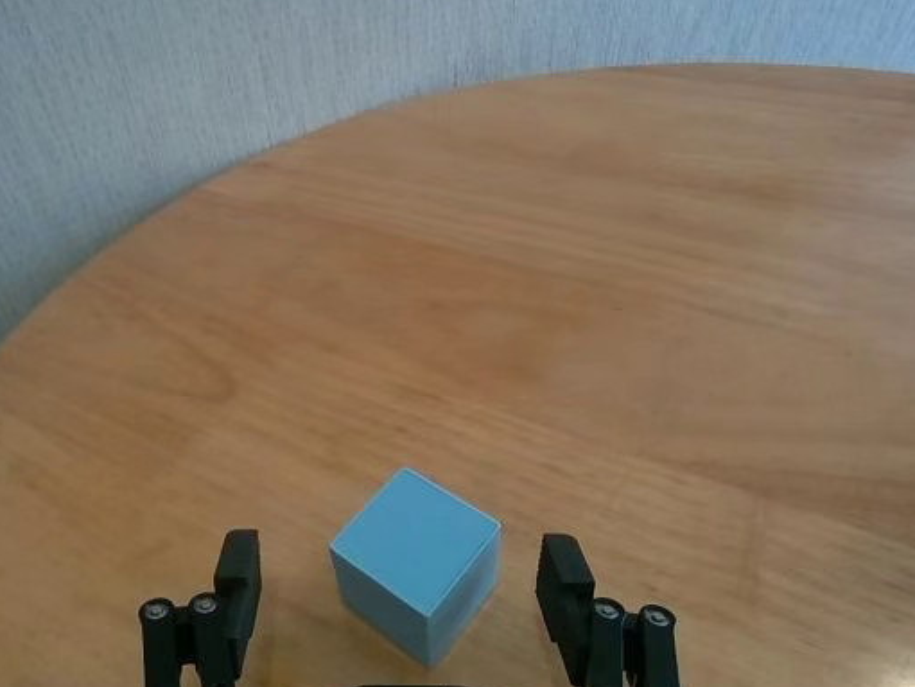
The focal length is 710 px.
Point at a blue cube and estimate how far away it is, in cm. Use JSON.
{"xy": [418, 555], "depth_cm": 16.5}
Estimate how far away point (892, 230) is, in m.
0.28
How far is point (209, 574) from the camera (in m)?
0.20
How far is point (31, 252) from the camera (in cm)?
34.4
